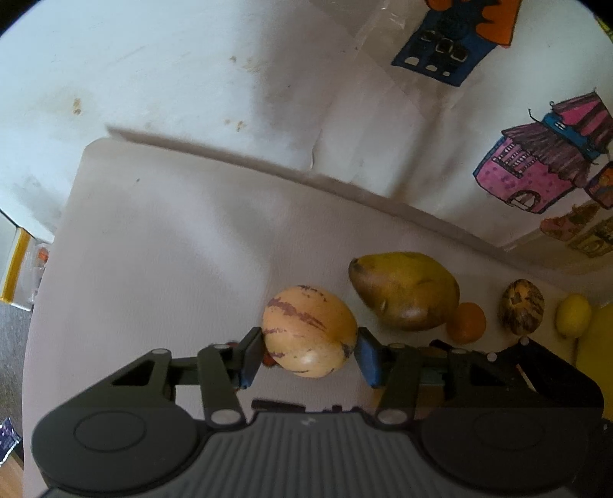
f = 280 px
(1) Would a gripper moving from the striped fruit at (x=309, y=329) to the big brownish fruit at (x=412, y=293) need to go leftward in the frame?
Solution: No.
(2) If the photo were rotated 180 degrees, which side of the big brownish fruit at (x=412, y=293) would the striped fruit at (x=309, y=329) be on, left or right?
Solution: Right.
